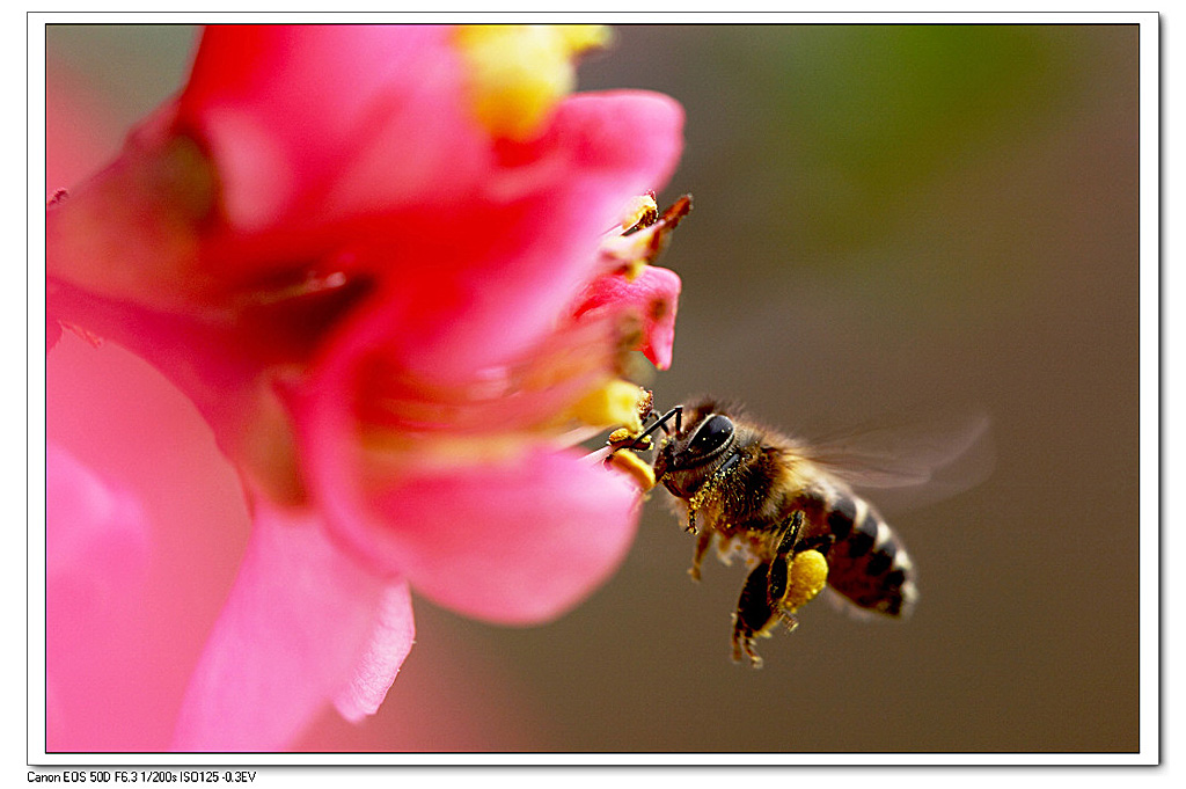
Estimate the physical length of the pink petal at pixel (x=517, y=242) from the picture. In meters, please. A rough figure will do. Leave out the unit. 0.02
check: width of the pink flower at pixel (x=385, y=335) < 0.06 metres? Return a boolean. True
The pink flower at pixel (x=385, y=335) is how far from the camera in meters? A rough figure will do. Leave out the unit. 0.08
